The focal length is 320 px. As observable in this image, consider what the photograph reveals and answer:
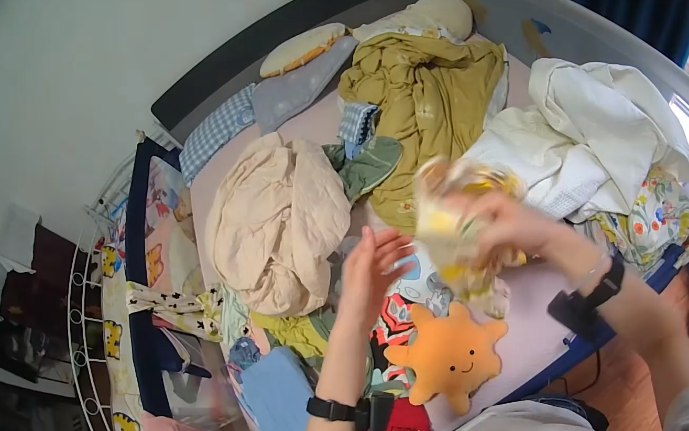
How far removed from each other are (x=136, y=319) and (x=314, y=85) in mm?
1270

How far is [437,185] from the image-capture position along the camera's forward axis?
366 millimetres

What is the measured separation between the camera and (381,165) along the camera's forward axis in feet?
3.490

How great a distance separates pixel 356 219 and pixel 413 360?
56.5 cm

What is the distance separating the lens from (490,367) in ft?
2.364

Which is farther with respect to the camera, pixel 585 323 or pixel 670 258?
pixel 670 258

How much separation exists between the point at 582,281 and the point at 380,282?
0.270 m

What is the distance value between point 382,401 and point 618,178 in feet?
2.919

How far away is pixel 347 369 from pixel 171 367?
0.819m

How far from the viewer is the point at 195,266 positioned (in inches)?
55.59

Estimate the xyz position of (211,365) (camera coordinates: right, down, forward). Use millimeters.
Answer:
(-524, 533, 1047)

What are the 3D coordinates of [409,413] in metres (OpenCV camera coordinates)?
(0.163, 0.540, 0.752)

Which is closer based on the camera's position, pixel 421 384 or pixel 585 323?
pixel 585 323

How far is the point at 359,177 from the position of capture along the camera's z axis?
1111 millimetres

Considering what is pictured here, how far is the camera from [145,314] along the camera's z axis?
0.929 metres

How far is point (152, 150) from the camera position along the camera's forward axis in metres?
1.525

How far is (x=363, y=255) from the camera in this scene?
0.375m

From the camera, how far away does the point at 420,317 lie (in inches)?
32.32

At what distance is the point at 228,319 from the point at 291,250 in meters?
0.456

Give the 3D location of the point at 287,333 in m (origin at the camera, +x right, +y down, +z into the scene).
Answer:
(-0.206, 0.396, 1.046)
